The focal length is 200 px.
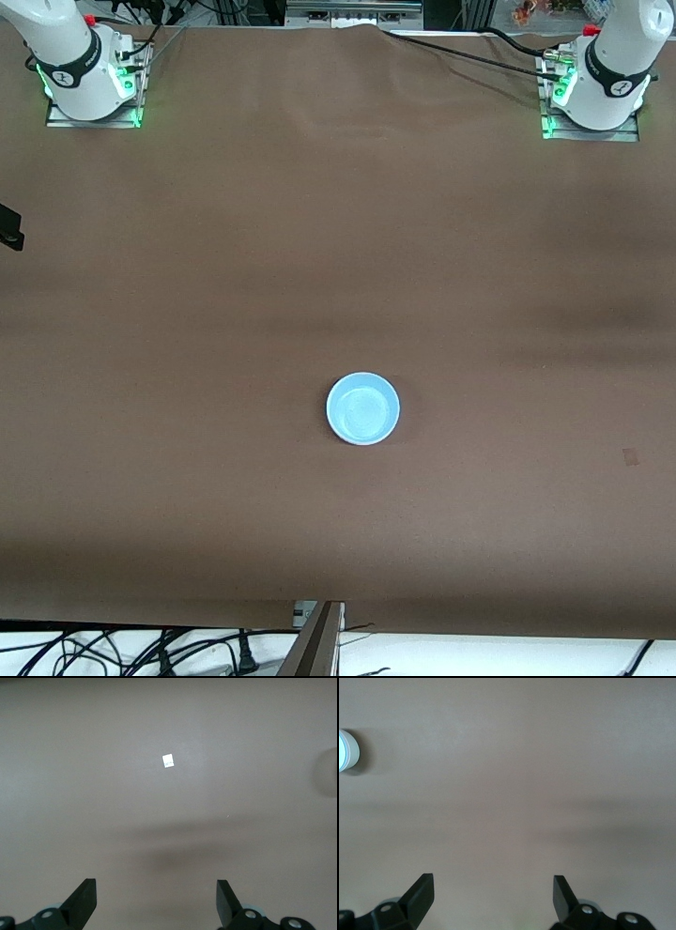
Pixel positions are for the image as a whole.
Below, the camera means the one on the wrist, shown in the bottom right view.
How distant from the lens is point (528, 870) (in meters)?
0.575

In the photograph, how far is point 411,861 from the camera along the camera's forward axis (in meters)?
0.598

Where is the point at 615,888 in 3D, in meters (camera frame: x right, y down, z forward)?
(0.298, 0.233, 0.566)

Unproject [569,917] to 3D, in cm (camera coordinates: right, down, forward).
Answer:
(3.0, 5.6, 10.0)

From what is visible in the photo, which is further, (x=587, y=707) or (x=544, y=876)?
(x=544, y=876)

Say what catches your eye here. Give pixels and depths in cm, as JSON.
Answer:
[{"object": "white outer wall", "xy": [355, 753], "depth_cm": 51.8}]

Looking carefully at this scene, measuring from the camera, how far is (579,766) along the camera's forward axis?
498mm

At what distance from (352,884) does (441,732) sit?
1.824 feet

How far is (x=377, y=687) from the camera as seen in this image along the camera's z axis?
19.49 inches

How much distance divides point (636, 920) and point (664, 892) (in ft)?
2.043

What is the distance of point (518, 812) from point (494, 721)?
0.236 m

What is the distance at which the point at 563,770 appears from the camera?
1.652ft

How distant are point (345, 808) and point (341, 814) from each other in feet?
0.094

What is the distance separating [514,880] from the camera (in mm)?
586

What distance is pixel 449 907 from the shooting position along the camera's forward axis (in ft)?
2.054

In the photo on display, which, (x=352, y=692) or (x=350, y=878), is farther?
(x=350, y=878)

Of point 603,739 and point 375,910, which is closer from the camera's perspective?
point 375,910

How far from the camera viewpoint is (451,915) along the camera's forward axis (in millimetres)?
632
